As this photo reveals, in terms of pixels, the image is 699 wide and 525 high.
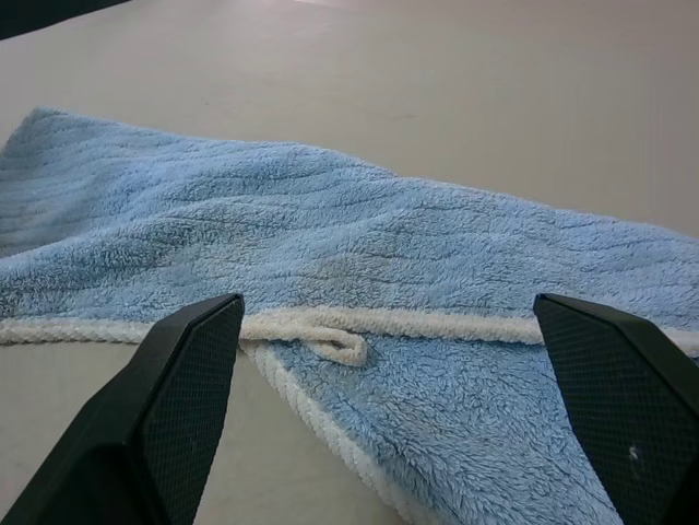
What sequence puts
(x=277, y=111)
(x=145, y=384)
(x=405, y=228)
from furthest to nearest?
(x=277, y=111), (x=405, y=228), (x=145, y=384)

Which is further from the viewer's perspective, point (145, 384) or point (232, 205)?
point (232, 205)

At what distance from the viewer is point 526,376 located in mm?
141

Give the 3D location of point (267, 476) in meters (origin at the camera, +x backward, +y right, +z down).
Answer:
(-0.128, -0.023, 0.064)

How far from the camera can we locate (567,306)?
0.294 feet

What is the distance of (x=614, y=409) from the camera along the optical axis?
0.240 ft

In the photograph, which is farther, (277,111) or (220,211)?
(277,111)

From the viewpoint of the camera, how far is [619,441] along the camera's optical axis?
0.236 feet

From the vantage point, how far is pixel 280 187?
8.41 inches

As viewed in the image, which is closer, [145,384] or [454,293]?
[145,384]

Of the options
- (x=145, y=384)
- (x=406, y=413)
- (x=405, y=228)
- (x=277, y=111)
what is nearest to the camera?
(x=145, y=384)

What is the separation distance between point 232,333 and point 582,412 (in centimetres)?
7.3

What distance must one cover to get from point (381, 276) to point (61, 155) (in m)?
0.219

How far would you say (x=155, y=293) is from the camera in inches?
6.80

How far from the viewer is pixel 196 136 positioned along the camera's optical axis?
27.2 centimetres

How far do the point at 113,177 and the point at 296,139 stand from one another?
0.104 meters

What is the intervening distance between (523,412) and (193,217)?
153 millimetres

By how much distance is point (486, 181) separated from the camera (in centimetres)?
20.8

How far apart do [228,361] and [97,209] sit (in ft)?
0.551

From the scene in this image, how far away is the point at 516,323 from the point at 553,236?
0.054m

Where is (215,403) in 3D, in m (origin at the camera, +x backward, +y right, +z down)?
(-0.082, -0.025, 0.027)

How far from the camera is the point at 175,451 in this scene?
6.5 cm

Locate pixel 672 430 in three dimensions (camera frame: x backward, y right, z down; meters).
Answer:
(-0.061, 0.047, 0.024)
